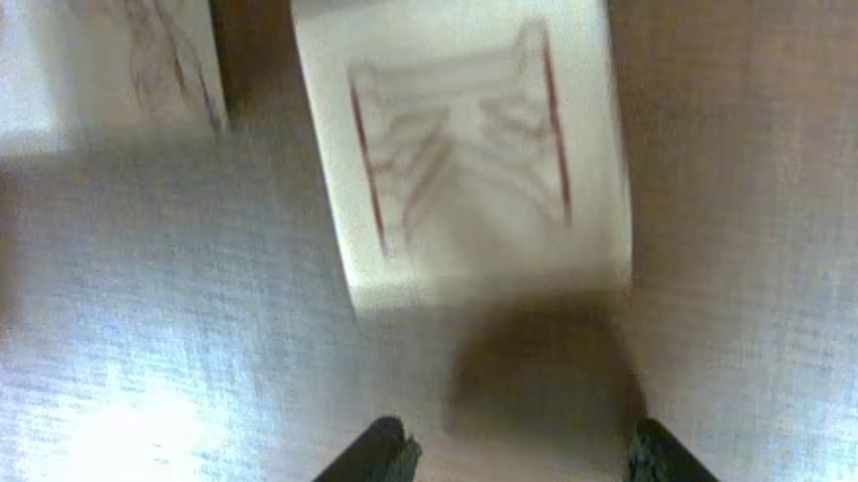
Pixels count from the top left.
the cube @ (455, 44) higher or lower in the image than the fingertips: higher
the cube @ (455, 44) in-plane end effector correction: 0.5cm left and 6.1cm up
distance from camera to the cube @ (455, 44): 6.1cm
